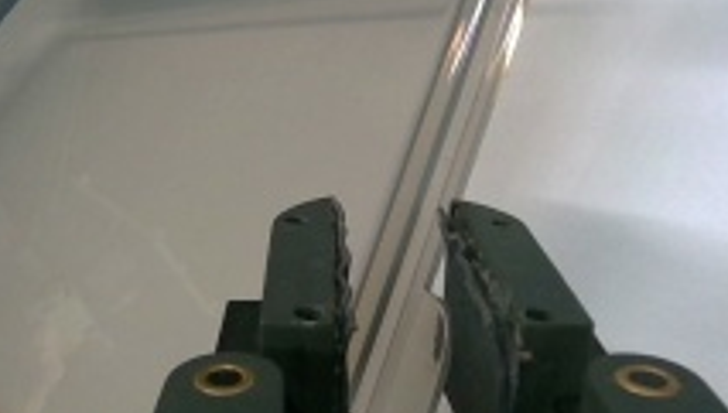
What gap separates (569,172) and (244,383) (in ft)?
0.268

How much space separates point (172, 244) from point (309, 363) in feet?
0.441

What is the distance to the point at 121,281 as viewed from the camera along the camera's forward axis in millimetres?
206

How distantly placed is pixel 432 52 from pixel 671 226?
7.8 cm

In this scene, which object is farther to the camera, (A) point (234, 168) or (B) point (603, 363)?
(A) point (234, 168)

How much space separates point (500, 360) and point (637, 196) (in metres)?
0.055

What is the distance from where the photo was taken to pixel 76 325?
0.209 metres

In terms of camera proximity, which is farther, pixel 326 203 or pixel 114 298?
pixel 114 298

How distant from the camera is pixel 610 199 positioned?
0.406 feet

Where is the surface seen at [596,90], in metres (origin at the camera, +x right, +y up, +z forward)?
(0.042, 0.021, 0.138)

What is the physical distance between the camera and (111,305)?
0.666ft

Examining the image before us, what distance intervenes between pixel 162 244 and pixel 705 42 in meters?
0.141

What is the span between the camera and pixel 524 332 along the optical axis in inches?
2.93

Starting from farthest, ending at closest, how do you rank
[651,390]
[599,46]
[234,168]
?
[234,168] > [599,46] > [651,390]

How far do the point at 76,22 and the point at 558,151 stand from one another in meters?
0.277

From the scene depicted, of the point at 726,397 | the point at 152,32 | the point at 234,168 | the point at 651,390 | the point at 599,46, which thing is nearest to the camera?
the point at 651,390

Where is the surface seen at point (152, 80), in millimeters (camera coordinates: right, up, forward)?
(-75, 45, 260)

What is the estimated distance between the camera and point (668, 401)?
66 mm

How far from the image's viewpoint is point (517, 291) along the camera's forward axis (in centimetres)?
8.1

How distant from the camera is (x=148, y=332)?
18.8 cm

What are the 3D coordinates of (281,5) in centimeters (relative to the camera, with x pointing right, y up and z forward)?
(-2.6, 6.2, 23.0)

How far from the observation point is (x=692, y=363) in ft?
0.333
